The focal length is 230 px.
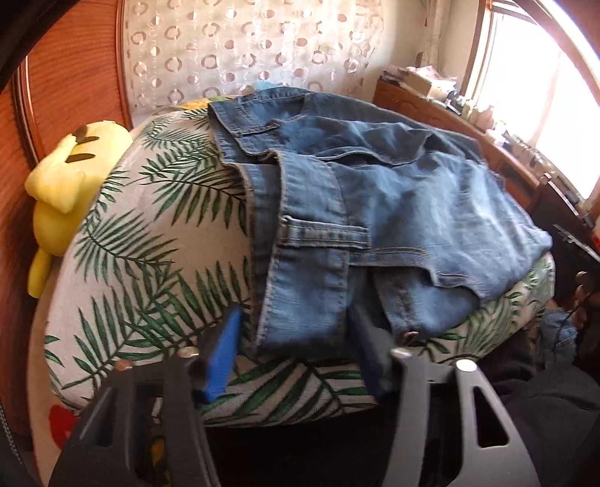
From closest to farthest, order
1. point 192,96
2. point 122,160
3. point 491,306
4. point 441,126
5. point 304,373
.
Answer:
point 304,373, point 491,306, point 122,160, point 441,126, point 192,96

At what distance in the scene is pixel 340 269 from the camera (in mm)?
121

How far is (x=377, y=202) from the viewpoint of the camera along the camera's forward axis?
0.482 feet

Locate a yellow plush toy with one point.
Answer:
(64,187)

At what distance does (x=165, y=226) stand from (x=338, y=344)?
14.7 cm

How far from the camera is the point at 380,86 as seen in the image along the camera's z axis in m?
1.674

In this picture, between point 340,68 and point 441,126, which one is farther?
point 340,68

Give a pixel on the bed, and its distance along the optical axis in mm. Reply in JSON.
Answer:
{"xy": [150, 239], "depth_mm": 149}

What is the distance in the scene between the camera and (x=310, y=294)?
11.3 centimetres

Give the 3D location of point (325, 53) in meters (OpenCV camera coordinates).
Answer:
(0.260, -1.700, 1.427)

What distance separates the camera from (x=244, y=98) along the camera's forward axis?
309 mm

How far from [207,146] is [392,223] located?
0.737ft

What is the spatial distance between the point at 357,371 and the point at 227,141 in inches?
10.10

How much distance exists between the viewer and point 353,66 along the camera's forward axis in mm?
1518

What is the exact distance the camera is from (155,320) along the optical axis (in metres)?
0.113

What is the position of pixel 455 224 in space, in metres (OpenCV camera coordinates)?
(0.147, -0.026, 0.176)

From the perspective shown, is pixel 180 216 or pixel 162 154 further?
pixel 162 154

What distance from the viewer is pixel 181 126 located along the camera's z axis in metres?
0.289

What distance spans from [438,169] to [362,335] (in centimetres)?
23.8
